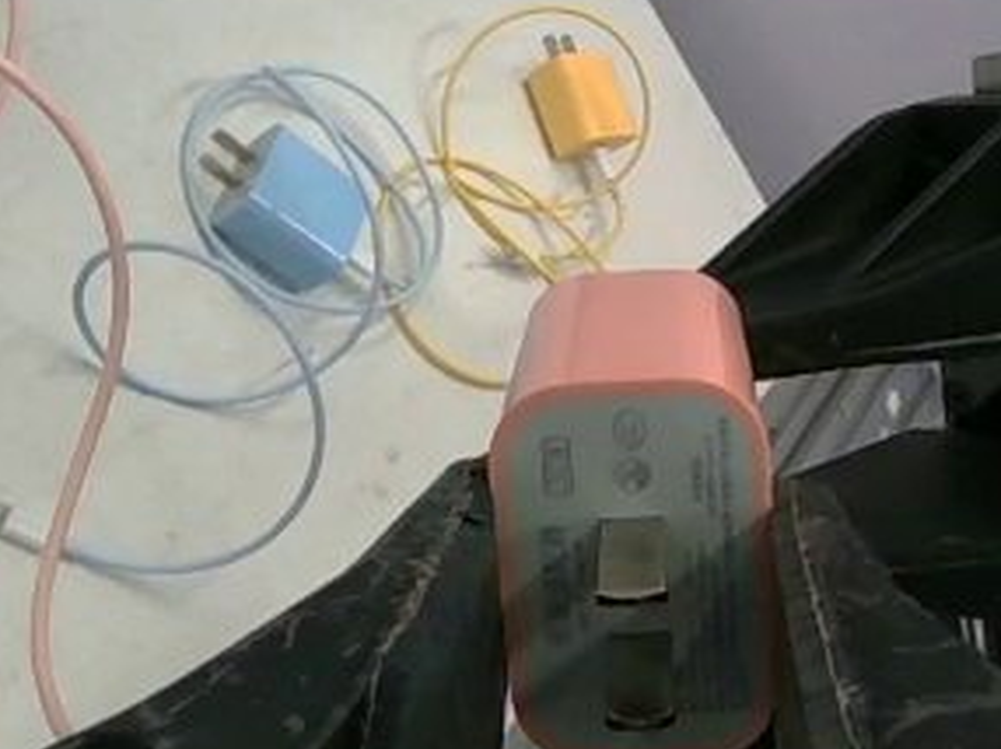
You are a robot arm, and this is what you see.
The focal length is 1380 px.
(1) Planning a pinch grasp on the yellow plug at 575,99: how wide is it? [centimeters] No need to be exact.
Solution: Around 4 cm
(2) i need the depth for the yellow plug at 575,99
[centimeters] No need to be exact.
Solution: Around 63 cm
